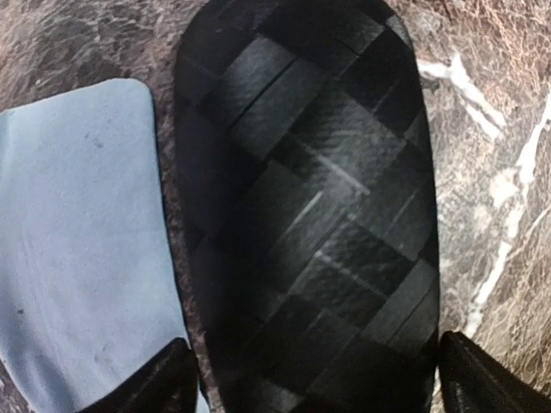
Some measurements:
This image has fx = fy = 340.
- L/R offset from the gripper to the light blue cloth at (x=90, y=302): left 0.088 metres
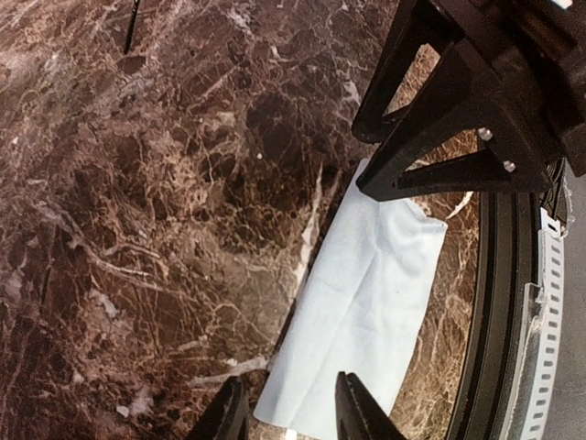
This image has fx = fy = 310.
- L/R offset from the gripper to the cloth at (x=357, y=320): right 0.032 metres
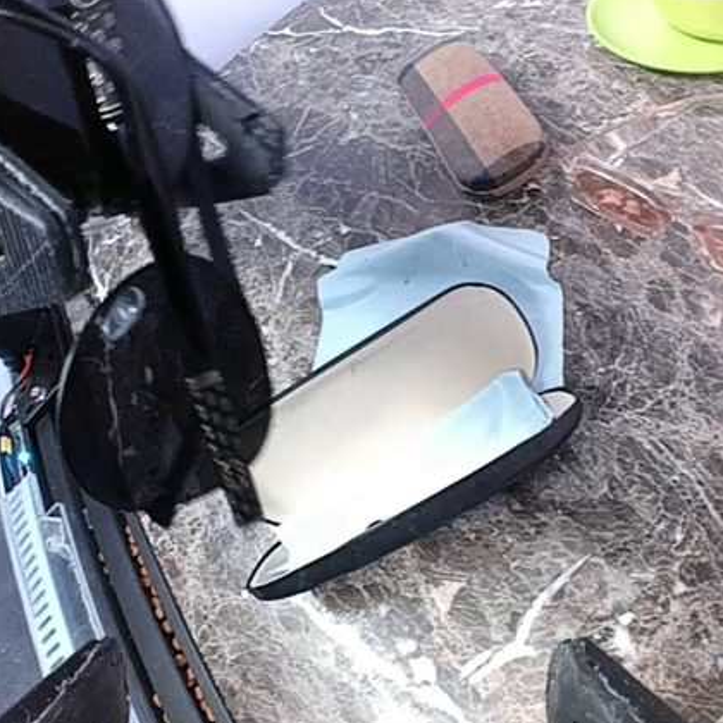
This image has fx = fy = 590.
- L/R offset from the gripper to the green bowl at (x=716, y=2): right 0.222 metres
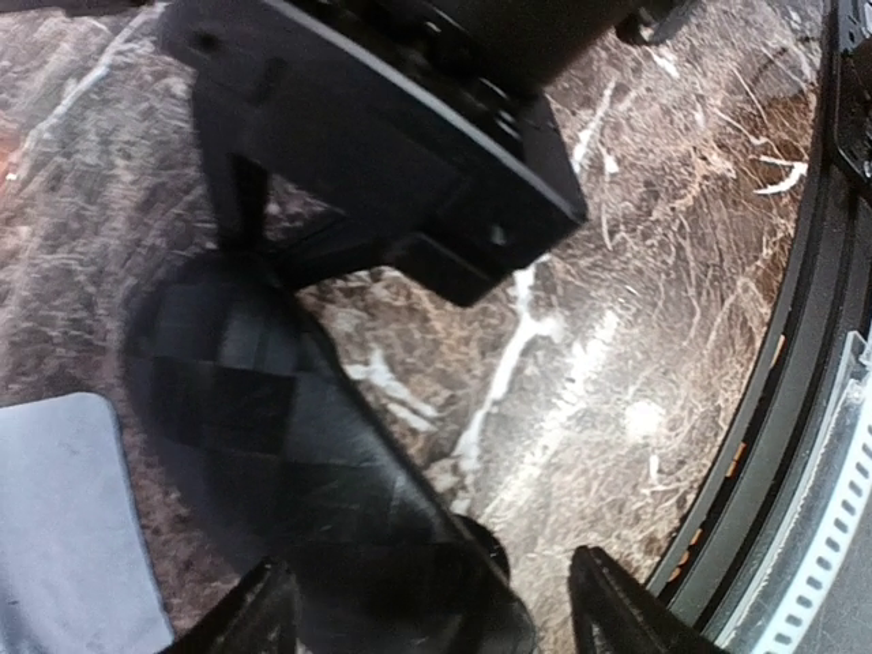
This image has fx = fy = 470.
- L/R offset from the gripper to the light blue cloth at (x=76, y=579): left 0.144 metres
